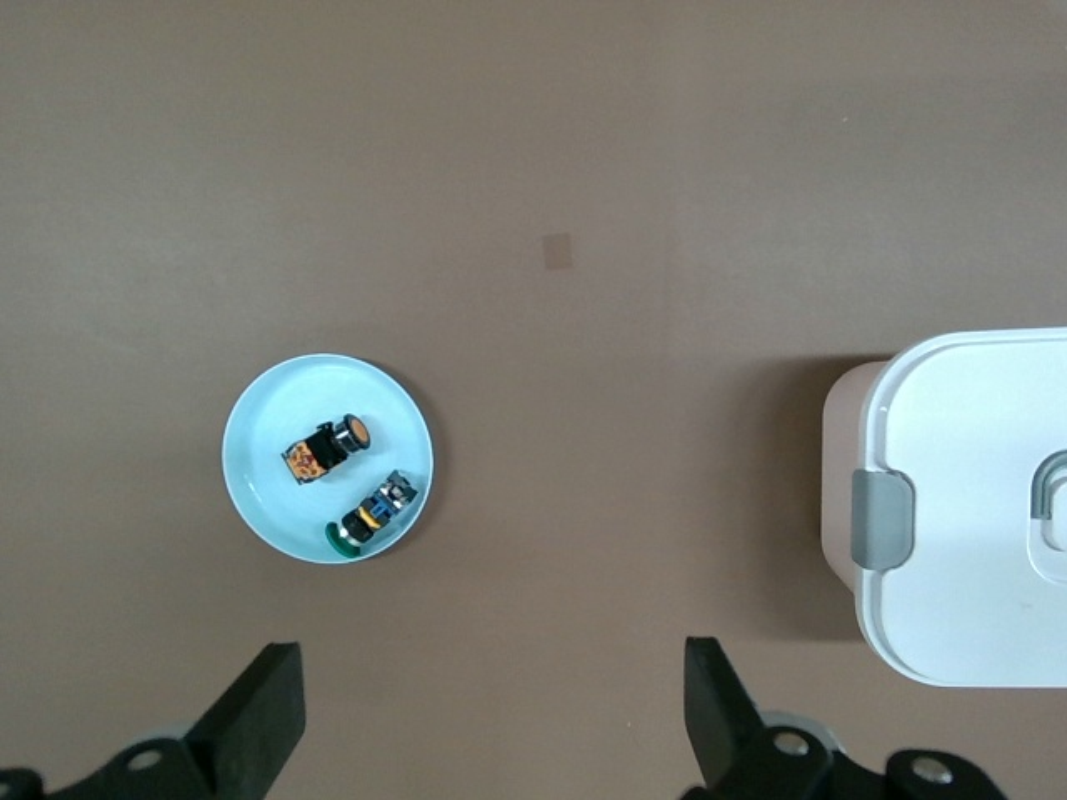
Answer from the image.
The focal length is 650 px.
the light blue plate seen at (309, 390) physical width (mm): 183
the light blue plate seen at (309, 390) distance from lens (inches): 22.3
